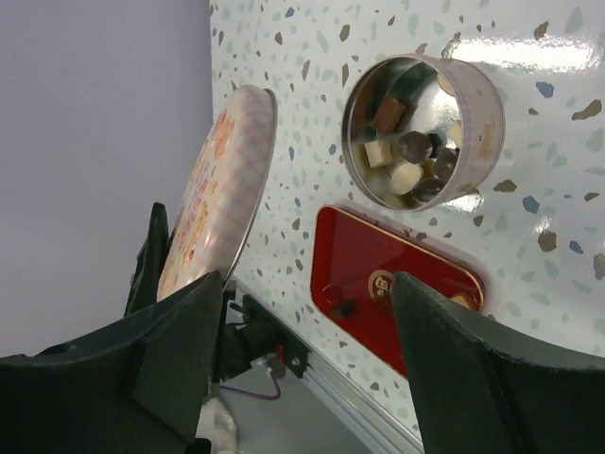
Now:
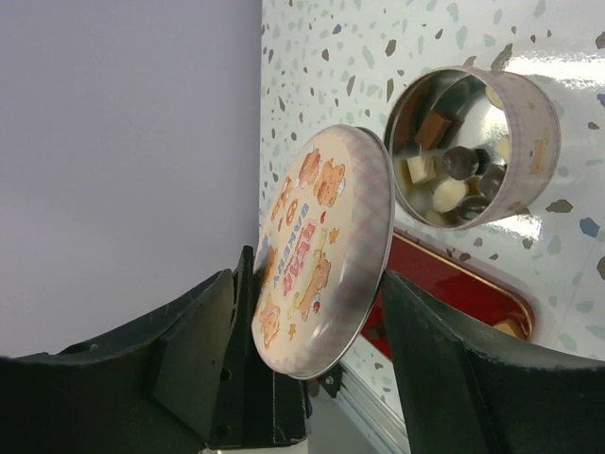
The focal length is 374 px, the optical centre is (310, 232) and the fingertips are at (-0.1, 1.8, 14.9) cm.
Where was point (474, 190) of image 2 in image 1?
[428, 173]
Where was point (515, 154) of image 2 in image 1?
[466, 139]
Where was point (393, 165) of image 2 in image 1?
[352, 149]
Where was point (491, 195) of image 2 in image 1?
[444, 177]
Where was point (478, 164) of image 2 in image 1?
[432, 148]
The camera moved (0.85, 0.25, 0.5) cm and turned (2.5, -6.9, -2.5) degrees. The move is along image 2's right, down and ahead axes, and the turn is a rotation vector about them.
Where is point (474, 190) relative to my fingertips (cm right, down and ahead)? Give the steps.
In image 1: (428, 173)
Lens distortion: small
Corrected for the turn = (428, 173) rotated by (-2.5, 6.9, 2.5) degrees = (481, 194)
Shift in x = 481 - 474 = 7 px, too small to triangulate
Estimated depth: about 34.3 cm
Right of the camera: about 15.2 cm
Down from the camera: about -3.9 cm
From the fingertips = (right, down, depth) - fingertips = (15.2, -3.9, 34.3) - (-0.1, 1.8, 14.9) = (15.3, -5.7, 19.4) cm
Between the fingers? no
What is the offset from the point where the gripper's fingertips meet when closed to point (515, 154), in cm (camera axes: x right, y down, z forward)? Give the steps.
In image 1: (466, 139)
Lens distortion: small
Corrected for the turn = (466, 139) rotated by (-2.5, 6.9, 2.5) degrees = (524, 159)
Shift in x = 524 - 515 = 9 px, too small to triangulate
Estimated depth: about 26.2 cm
Right of the camera: about 14.6 cm
Down from the camera: about -5.5 cm
From the fingertips = (right, down, depth) - fingertips = (14.6, -5.5, 26.2) - (-0.1, 1.8, 14.9) = (14.7, -7.3, 11.3) cm
Between the fingers? no
